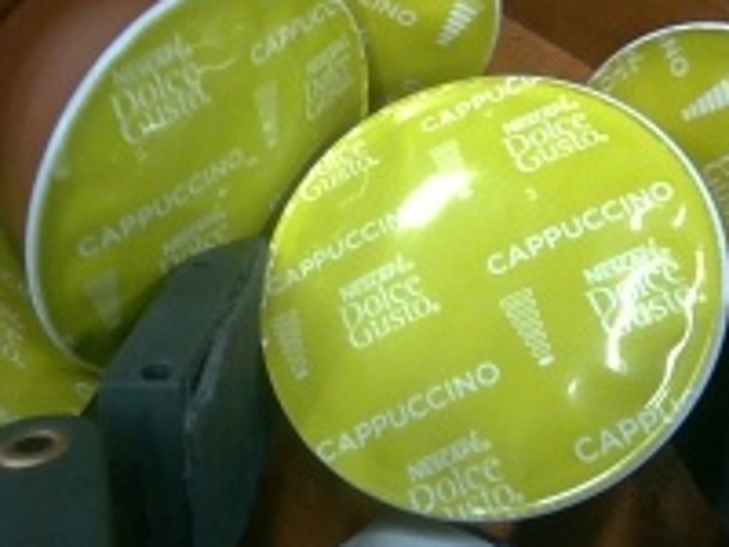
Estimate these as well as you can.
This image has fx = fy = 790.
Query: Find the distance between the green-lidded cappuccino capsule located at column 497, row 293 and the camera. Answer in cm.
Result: 7.5 cm.
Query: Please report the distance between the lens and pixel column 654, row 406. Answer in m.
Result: Maybe 0.071 m.
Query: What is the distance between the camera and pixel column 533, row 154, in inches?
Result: It's about 3.0 in away.
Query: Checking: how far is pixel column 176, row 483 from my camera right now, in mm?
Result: Its depth is about 66 mm.
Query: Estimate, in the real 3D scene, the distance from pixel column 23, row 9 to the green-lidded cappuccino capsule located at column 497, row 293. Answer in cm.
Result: Close to 6.4 cm.
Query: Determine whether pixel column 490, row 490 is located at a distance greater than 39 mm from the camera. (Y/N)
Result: Y
